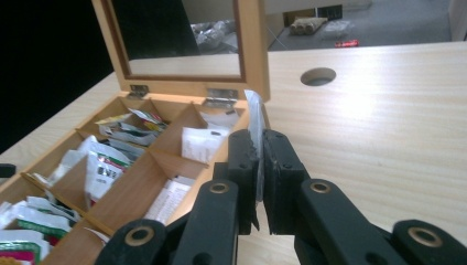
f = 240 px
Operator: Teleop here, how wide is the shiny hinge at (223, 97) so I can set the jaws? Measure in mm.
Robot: 18 mm
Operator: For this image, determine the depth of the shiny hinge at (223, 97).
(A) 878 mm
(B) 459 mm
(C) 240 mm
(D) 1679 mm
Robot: C
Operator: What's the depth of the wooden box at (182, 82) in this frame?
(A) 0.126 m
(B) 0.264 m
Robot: B
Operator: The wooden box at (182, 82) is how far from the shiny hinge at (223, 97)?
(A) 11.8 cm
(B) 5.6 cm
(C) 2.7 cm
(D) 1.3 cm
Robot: B
